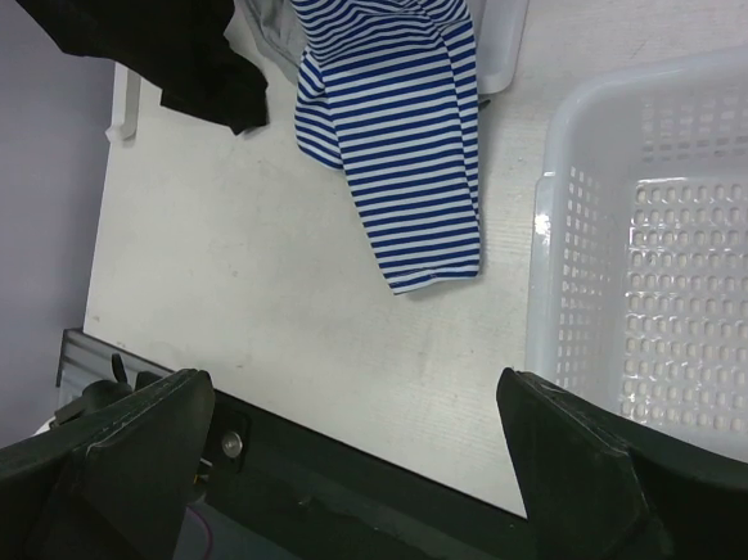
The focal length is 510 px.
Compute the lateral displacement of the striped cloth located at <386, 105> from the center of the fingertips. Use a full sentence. In the left-right direction, the striped cloth located at <386, 105> is displaced from the claw by 0.028 m to the right.
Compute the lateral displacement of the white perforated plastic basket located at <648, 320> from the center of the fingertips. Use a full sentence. In the left-right direction, the white perforated plastic basket located at <648, 320> is displaced from the claw by 0.218 m to the right.
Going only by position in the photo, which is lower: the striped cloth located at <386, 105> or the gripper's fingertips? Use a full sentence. The gripper's fingertips are lower in the photo.
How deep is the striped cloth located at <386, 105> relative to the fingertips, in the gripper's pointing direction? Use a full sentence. Projected onto the approach axis, the distance from the fingertips to the striped cloth located at <386, 105> comes to 0.316 m.
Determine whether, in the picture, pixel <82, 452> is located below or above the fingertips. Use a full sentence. Pixel <82, 452> appears below the fingertips in the picture.
